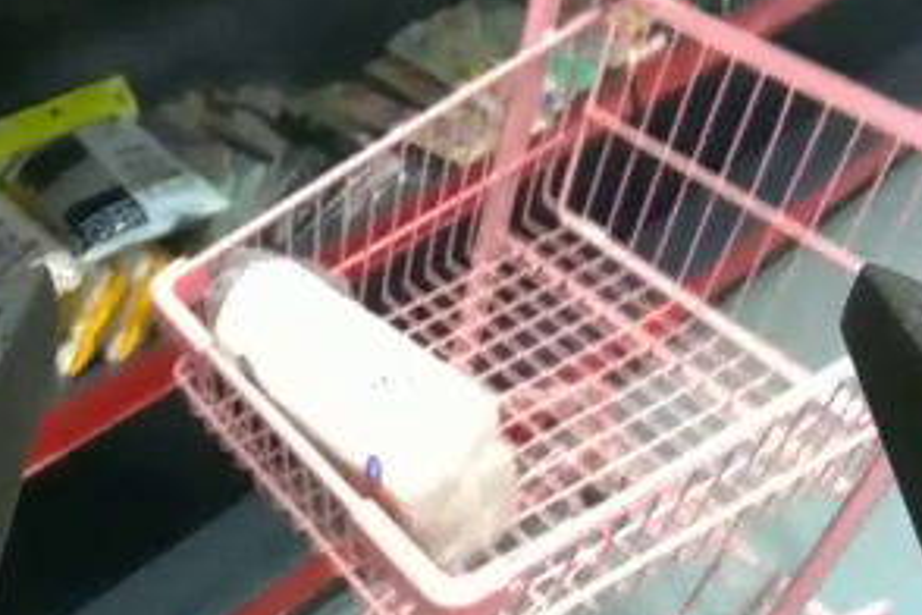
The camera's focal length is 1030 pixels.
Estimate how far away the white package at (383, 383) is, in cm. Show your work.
Real size ≈ 7.8 cm
Edge pixels: (321, 449), (421, 345)
Size in the image = √((421 - 321)² + (449 - 345)²) = 144 px
Distance = focal length × real size / size in the image = 1030 × 7.8 / 144 = 55.8 cm
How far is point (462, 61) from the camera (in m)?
1.161
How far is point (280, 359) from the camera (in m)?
0.585
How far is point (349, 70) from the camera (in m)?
1.298
